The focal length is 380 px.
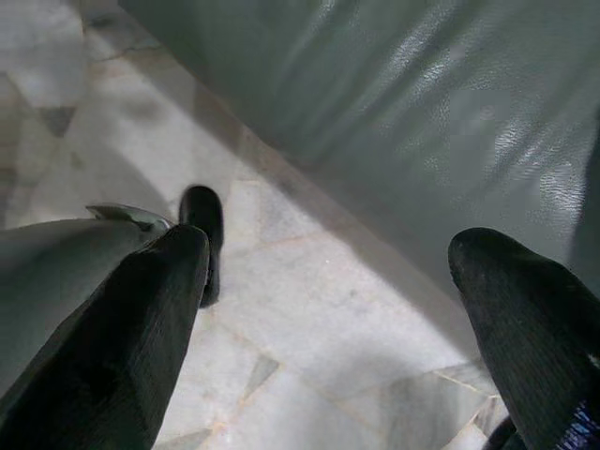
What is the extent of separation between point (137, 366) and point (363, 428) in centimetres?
75.7

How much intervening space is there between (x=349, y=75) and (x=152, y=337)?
168mm

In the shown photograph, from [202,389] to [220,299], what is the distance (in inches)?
6.54

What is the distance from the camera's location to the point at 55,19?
58.3cm

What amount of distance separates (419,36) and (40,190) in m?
0.633

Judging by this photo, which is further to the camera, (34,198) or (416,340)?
(416,340)

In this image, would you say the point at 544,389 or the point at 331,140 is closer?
the point at 544,389

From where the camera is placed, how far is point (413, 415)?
713mm

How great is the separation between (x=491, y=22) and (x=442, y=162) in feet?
0.231

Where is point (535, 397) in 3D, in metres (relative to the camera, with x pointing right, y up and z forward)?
(0.043, -0.032, 0.069)

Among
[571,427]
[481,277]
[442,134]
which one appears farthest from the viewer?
[442,134]

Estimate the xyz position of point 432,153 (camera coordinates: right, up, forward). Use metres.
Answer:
(0.068, 0.034, 0.195)

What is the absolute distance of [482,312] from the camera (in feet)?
0.288

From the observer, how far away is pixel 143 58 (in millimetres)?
595

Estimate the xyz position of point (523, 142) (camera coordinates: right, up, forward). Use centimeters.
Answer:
(11.1, 3.9, 18.8)

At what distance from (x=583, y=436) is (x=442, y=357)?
2.333ft

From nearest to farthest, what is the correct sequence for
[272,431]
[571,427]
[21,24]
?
1. [571,427]
2. [21,24]
3. [272,431]

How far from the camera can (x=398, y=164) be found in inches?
7.94

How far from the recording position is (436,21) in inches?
7.29

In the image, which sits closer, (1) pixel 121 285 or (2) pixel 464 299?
(1) pixel 121 285

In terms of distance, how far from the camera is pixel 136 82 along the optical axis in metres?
0.598

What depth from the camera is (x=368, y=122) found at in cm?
20.0

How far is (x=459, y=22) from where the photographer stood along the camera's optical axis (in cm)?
18.4
